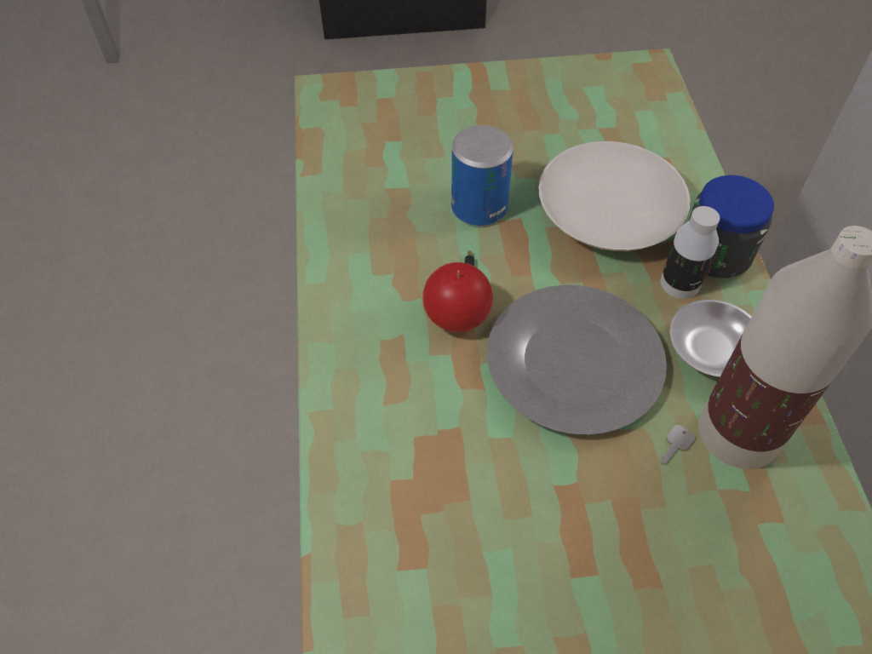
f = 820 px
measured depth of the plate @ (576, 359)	93.2 cm
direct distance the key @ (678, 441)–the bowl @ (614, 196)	36.1 cm
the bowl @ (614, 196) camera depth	108.0 cm
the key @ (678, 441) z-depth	87.3 cm
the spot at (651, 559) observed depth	80.2 cm
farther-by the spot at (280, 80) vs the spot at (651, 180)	142.8 cm
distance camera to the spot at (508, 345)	93.6 cm
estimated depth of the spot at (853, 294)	64.7 cm
